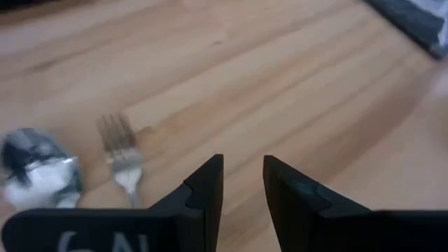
### If the fork seen at <120, 150> were mistakenly moved to exactly where the spoon seen at <38, 171> is, would it shift to the right or left?
left

### Pulling the fork seen at <120, 150> to centre it in the picture: is the trailing edge its left or right side?
left

